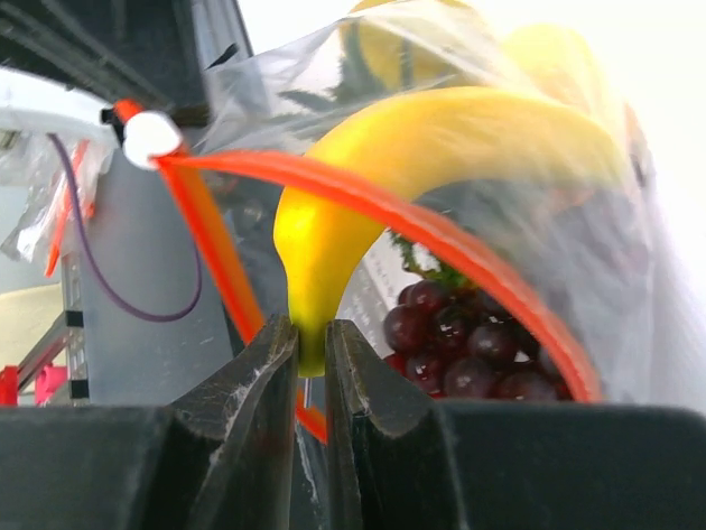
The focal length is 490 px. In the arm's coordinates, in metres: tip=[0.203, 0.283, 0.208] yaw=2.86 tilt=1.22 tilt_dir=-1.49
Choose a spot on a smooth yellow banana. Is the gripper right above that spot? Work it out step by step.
Smooth yellow banana: pixel (430, 139)
Where the gripper would land: (545, 346)
Gap right in the image ~ 0.036 m (as if seen from straight overhead; perspective puts the point's pixel left of the landing spot)
Gap up in the image ~ 0.054 m
Image right, in the arm's axes = (cos(yaw), sin(yaw)) = (cos(2.86), sin(2.86)) = (-0.961, 0.278)
Image up, in the arm's axes = (-sin(yaw), cos(yaw)) = (-0.278, -0.961)
Move = gap right * image right + gap up * image up = 0.036 * (-0.961, 0.278) + 0.054 * (-0.278, -0.961) = (-0.050, -0.042) m
Target = tip + move = (0.203, 0.283) + (-0.050, -0.042) = (0.153, 0.241) m
Length of the move = sqrt((-0.050)**2 + (-0.042)**2) = 0.065 m
Lined up (within 0.02 m)? 0.065 >= 0.02, so no
